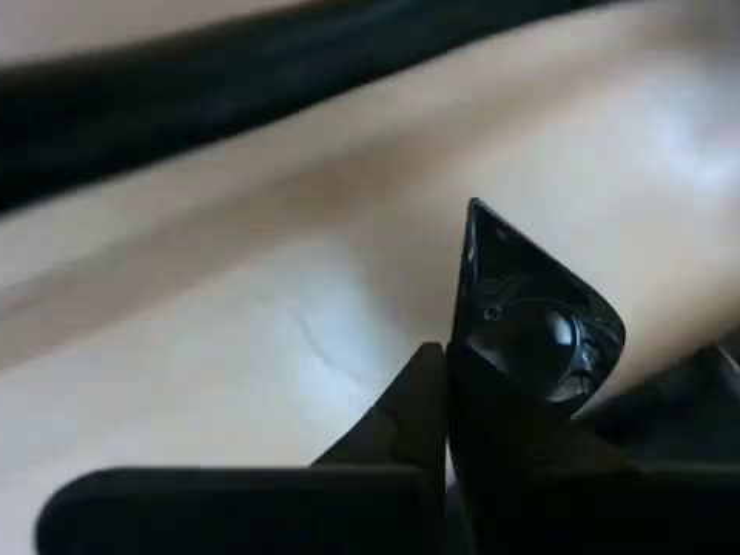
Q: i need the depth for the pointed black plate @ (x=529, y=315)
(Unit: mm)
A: 113 mm
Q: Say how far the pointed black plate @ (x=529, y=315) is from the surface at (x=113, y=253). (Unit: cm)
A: 8.7 cm
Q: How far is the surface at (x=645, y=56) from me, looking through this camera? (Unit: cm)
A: 11.1 cm
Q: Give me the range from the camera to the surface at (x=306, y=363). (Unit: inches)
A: 5.0 in
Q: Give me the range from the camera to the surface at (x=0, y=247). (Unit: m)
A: 0.087 m
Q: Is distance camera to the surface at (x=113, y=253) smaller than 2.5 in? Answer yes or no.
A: No
